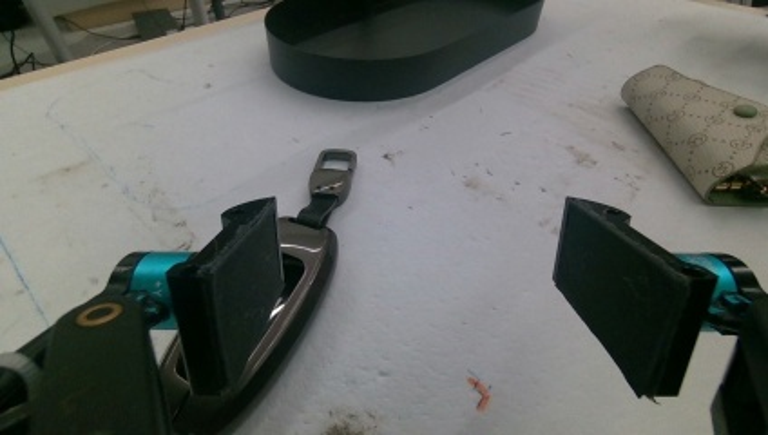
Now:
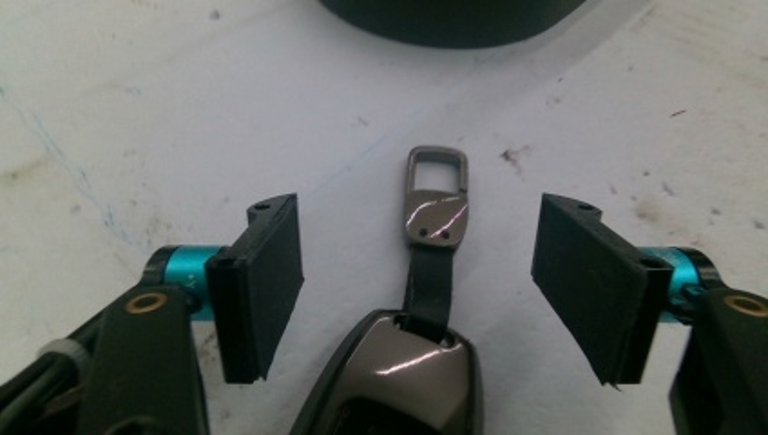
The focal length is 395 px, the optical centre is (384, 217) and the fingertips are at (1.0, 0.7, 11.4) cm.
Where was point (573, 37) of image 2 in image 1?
[445, 94]
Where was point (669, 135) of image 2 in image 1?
[496, 144]
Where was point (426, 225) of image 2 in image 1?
[321, 184]
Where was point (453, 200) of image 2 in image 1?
[342, 173]
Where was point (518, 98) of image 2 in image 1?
[401, 127]
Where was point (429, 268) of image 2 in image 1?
[319, 204]
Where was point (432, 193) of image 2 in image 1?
[330, 170]
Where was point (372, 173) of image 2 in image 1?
[296, 165]
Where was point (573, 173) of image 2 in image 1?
[428, 164]
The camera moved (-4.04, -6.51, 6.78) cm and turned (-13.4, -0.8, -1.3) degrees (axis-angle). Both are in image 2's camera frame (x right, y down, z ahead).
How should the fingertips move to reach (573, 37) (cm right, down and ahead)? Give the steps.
Same point in image 1: (445, 94)
Lens distortion: small
Corrected for the turn = (445, 94) rotated by (13.4, 0.8, 1.3) degrees = (462, -16)
Shift in x = 462 - 573 = -111 px
Pixels from centre = 462 - 384 = 78 px
Depth = (focal length · move right - pixels from centre · move ahead) / shift = (395 · (-4.04) - 78 · 6.78) / (-111) = (-1595.8 - 528.84) / (-111) = -2124.64 / (-111) = 19.1 cm
Right of the camera ≈ 9.3 cm
Down from the camera ≈ -8.9 cm
From the fingertips = (right, down, depth) - fingertips = (9.3, -8.9, 19.1) - (1.0, 0.7, 11.4) = (8.3, -9.6, 7.7) cm
Between the fingers? no
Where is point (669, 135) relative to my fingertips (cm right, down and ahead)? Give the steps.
Same point in image 1: (496, 144)
Lens distortion: small
Corrected for the turn = (496, 144) rotated by (13.4, 0.8, 1.3) degrees = (513, 45)
Shift in x = 513 - 669 = -156 px
Pixels from centre = 513 - 384 = 129 px
Depth = (focal length · move right - pixels from centre · move ahead) / shift = (395 · (-4.04) - 129 · 6.78) / (-156) = (-1595.8 - 874.62) / (-156) = -2470.42 / (-156) = 15.8 cm
Right of the camera ≈ 11.5 cm
Down from the camera ≈ -3.4 cm
From the fingertips = (right, down, depth) - fingertips = (11.5, -3.4, 15.8) - (1.0, 0.7, 11.4) = (10.5, -4.1, 4.4) cm
Between the fingers? no
